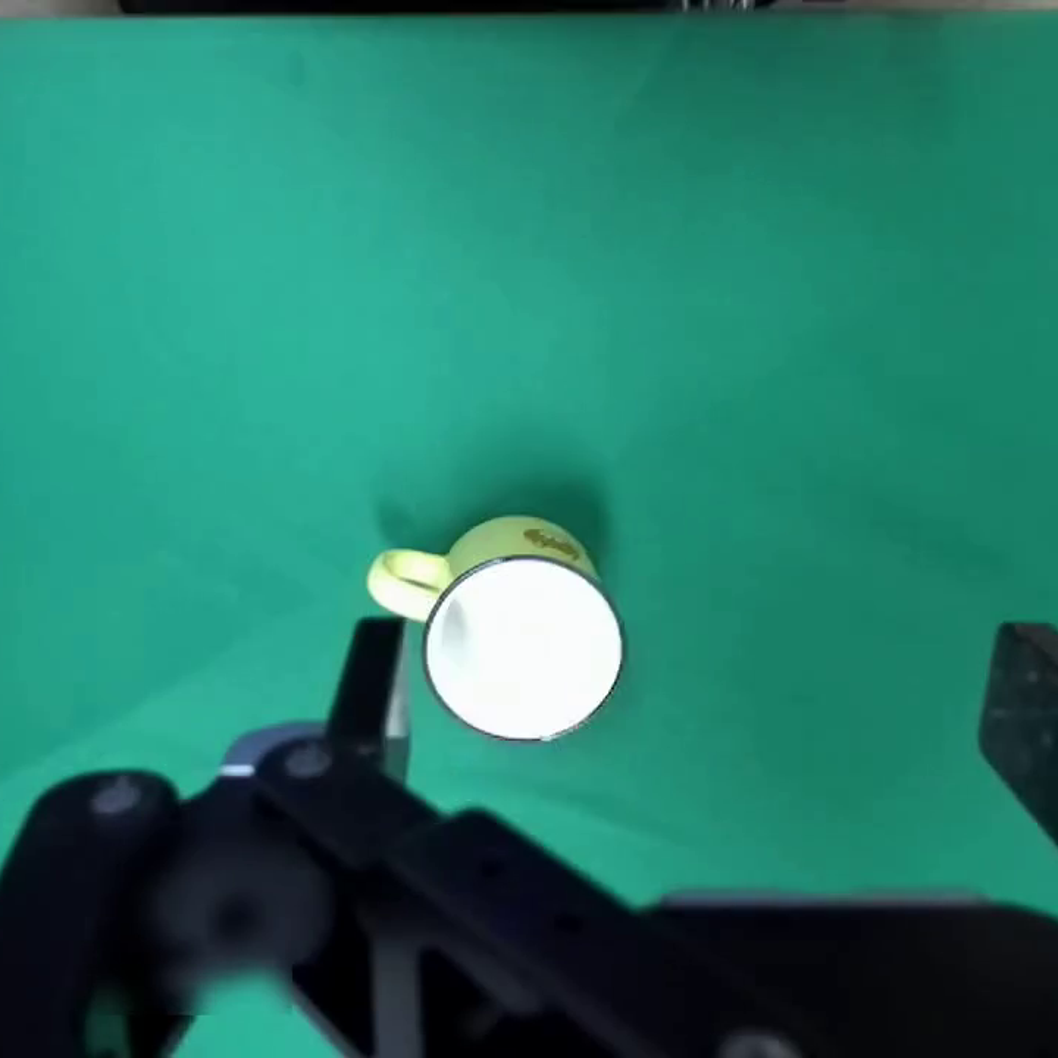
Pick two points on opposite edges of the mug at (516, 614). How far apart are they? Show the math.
Real span ≈ 9.3 cm
Edges: (426, 674), (592, 566)
Apparent span = √((592 - 426)² + (674 - 566)²) = 198 px
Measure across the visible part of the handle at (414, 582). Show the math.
Real span ≈ 3.6 cm
Edges: (373, 562), (438, 594)
Apparent span = √((438 - 373)² + (594 - 562)²) = 72 px
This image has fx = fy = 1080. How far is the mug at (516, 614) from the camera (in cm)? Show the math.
Depth = focal length × real span / apparent span = 1080 × 9.3 / 198 = 50.7 cm
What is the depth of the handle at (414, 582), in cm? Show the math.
Depth = focal length × real span / apparent span = 1080 × 3.6 / 72 = 54.0 cm
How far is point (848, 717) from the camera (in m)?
0.621
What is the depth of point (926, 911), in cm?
9.3
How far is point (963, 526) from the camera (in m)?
0.586
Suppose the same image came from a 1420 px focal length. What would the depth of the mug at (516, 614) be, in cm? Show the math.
Depth = focal length × real span / apparent span = 1420 × 9.3 / 198 = 66.7 cm
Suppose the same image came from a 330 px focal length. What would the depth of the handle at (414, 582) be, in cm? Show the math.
Depth = focal length × real span / apparent span = 330 × 3.6 / 72 = 16.5 cm
